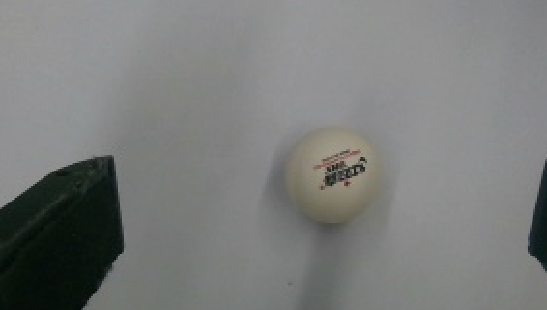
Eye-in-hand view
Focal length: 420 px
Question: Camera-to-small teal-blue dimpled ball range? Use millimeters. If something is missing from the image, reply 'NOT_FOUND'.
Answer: NOT_FOUND

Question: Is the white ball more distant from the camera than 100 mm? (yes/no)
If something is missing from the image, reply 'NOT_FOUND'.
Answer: yes

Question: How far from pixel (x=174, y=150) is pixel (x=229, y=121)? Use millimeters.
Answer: 31

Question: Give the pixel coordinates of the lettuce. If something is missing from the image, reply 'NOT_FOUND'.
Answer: NOT_FOUND

